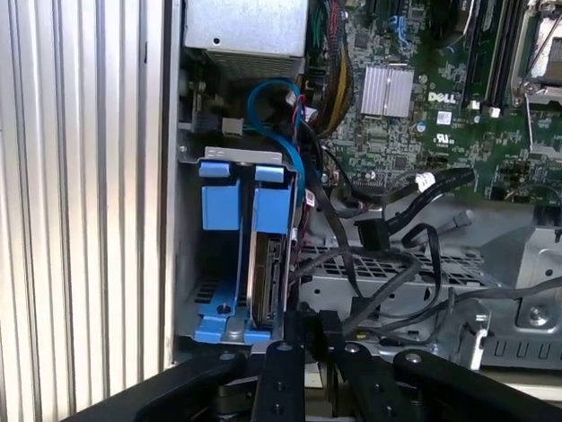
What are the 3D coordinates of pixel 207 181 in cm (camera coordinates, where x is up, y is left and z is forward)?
(1.7, 4.3, 20.8)

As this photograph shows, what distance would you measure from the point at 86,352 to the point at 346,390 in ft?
1.31

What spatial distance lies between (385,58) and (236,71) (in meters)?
0.16

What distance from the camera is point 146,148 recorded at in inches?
14.07

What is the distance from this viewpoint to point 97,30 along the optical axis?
33.6 cm

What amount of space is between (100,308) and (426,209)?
0.37m

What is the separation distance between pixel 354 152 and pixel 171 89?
0.655 ft

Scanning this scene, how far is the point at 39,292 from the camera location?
38.2 cm

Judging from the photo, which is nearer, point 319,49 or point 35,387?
point 319,49

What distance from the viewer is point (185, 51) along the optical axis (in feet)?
0.62

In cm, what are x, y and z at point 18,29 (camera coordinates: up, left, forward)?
(17.1, 24.7, 33.3)

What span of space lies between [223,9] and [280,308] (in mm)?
175

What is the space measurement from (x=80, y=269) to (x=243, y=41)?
316 mm

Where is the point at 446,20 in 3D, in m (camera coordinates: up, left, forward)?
(0.144, -0.125, 0.267)

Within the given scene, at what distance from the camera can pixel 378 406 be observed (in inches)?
3.14

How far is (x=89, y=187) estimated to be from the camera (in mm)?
363

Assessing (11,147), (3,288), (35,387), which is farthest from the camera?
(35,387)

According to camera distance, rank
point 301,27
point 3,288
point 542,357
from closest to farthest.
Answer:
point 301,27, point 542,357, point 3,288

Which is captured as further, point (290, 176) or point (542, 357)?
point (542, 357)

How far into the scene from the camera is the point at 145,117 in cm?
35.2

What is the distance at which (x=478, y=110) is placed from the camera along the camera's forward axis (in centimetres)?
33.1

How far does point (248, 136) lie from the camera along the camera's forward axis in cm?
26.3
